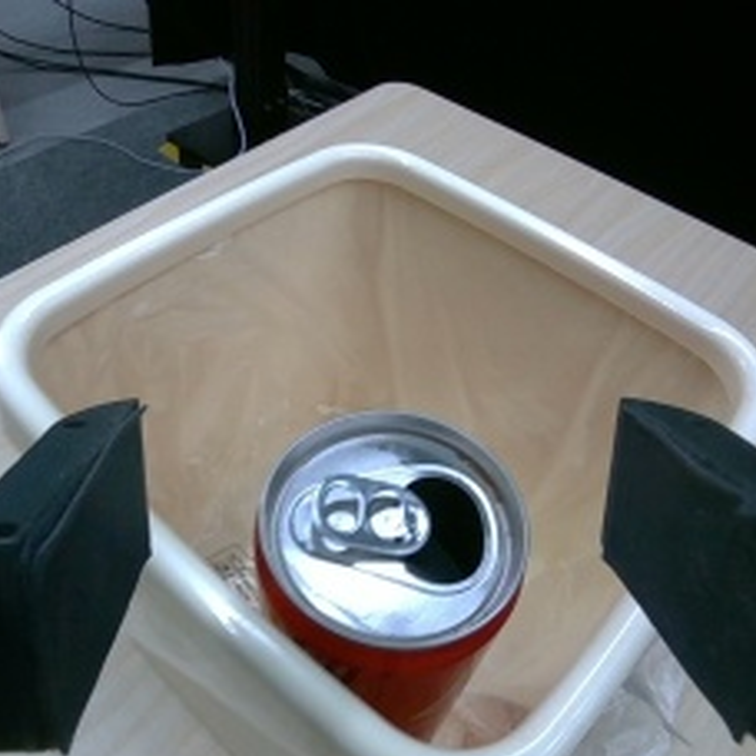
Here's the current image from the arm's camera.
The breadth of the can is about 5.4 cm.
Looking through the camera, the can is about 14.4 cm away.
